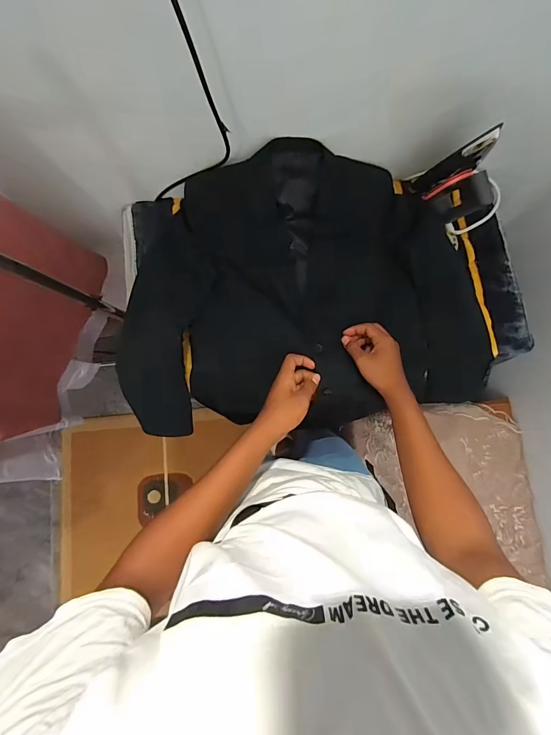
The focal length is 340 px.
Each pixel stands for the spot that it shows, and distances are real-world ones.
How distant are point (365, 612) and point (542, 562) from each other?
118.4 cm

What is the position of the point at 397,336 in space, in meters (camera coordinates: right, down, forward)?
(0.248, -0.064, 0.661)

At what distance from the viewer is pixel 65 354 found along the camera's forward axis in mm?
793

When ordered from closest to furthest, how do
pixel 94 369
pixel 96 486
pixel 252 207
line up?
pixel 252 207 → pixel 94 369 → pixel 96 486

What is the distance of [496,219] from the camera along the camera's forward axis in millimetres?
670

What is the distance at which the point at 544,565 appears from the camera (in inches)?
41.08

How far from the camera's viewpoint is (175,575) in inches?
16.28

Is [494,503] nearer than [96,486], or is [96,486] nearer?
[494,503]

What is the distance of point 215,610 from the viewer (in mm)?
268

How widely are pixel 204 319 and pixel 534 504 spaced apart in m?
1.181

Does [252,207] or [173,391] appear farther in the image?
[173,391]

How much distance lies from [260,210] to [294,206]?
0.076 meters

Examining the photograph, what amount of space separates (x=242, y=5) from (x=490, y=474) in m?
1.279

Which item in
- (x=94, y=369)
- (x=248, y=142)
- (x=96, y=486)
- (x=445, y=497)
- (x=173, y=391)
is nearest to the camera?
(x=445, y=497)

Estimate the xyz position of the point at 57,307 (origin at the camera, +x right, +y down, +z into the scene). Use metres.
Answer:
(-0.451, -0.130, 0.722)

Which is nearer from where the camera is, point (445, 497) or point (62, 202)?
point (445, 497)

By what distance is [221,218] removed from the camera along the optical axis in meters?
0.635

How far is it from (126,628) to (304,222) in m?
0.647

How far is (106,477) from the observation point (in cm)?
161.8

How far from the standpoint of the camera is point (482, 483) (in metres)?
1.067

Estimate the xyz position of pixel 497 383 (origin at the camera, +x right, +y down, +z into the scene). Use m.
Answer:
(0.766, 0.051, 1.118)

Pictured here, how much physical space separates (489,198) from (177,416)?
684 millimetres

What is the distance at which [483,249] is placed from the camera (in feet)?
2.183
